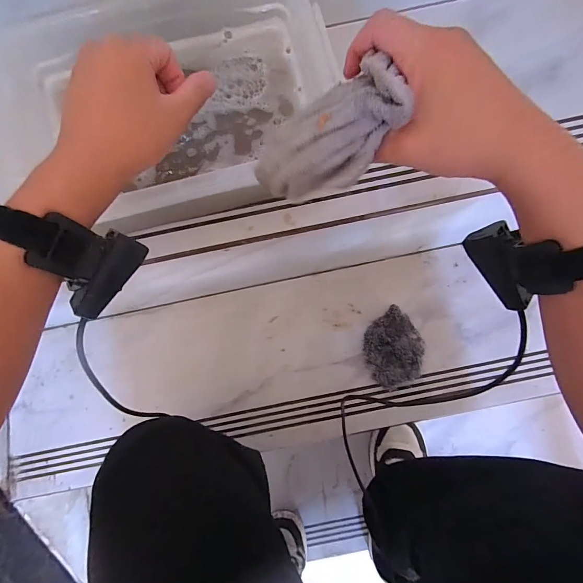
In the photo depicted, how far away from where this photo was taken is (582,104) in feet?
1.37

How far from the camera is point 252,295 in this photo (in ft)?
1.86

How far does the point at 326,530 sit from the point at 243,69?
0.80m

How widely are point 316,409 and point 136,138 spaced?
42.2 centimetres

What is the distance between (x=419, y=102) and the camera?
0.22 m

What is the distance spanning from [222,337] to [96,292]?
1.077ft

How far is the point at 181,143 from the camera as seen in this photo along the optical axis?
364 millimetres

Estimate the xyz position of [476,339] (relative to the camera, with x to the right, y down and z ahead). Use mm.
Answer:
(294, 76, 539)

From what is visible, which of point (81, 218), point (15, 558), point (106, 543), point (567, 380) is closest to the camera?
point (81, 218)

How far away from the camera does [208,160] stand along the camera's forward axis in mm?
365

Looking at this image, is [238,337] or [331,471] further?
[331,471]

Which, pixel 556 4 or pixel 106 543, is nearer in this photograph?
pixel 106 543

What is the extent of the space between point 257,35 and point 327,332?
1.362 feet

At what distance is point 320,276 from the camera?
57.0cm

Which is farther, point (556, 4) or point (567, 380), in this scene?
point (556, 4)

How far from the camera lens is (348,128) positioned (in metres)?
0.24

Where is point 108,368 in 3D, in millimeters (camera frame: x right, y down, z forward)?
(-305, 128, 566)

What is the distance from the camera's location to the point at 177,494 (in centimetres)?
36.5

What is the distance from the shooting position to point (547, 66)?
0.42 metres

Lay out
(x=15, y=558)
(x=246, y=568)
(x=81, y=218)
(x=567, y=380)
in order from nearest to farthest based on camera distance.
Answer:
1. (x=81, y=218)
2. (x=567, y=380)
3. (x=246, y=568)
4. (x=15, y=558)

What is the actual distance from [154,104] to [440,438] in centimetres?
75.6

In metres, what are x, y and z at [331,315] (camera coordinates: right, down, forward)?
(0.067, 0.041, 0.570)

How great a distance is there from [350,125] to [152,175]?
22.7 cm
